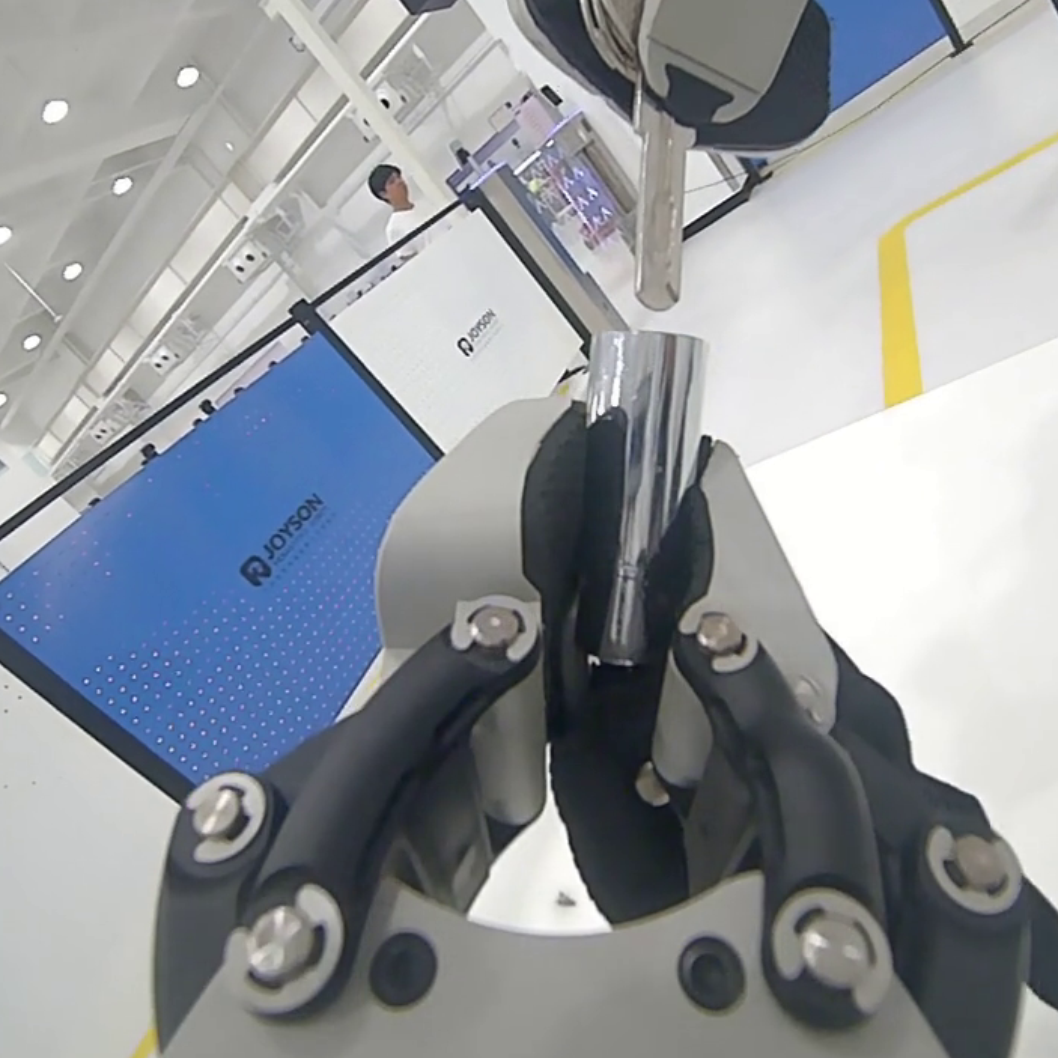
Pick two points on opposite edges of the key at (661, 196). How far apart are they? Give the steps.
True size ~ 3.0 cm
Edges: (660, 310), (663, 112)
Apparent size = sqrt((663 - 660)**2 + (310 - 112)**2) = 198 px
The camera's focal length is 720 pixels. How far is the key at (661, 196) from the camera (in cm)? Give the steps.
Depth = focal length * true size / apparent size = 720 * 3.0 / 198 = 10.9 cm
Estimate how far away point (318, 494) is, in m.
2.52
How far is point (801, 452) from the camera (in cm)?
66.0
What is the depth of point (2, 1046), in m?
1.59
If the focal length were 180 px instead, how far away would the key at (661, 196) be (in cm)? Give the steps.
Depth = focal length * true size / apparent size = 180 * 3.0 / 198 = 2.7 cm
